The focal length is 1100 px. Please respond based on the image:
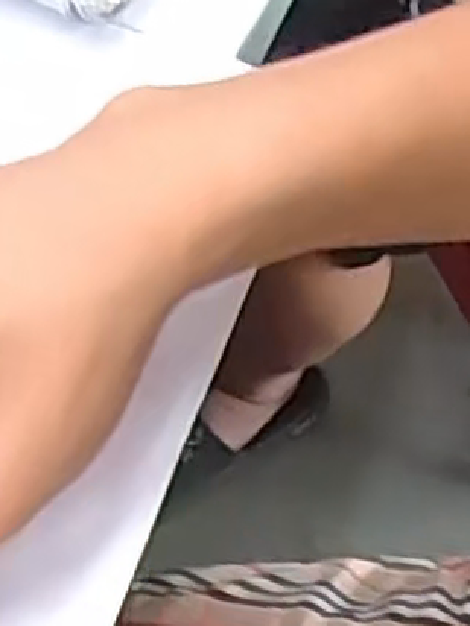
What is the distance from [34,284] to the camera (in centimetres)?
19.6

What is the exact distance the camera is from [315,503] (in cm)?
104.1

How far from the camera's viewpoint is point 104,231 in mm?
202

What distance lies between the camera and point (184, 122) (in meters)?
0.220

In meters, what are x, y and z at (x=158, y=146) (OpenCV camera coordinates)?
(-0.015, -0.033, 0.215)

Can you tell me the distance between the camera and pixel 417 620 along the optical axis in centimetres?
42.8

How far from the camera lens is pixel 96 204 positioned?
20.6cm

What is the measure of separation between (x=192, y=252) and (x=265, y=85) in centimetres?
4.5

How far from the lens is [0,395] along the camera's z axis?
0.635 feet

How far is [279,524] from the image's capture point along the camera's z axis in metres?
1.027

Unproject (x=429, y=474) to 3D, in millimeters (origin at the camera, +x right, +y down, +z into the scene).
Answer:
(180, 149, 1057)

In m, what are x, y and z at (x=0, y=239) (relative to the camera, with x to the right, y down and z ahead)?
(-0.043, -0.014, 0.201)

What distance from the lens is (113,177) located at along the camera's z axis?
21.0cm

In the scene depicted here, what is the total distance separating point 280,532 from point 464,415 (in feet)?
0.670
